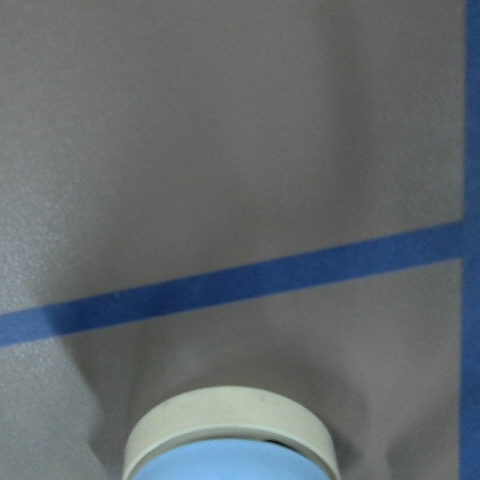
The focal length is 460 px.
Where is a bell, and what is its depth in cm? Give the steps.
Location: (231, 435)
Opposite edges: (131, 433), (329, 433)
Span in pixels = 329 - 131 = 198 px
Actual span: about 5.7 cm
Depth = focal length * actual span / span in pixels = 460 * 5.7 / 198 = 13.2 cm
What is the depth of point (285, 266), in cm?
11.6
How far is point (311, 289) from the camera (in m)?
0.12
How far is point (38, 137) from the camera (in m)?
0.10
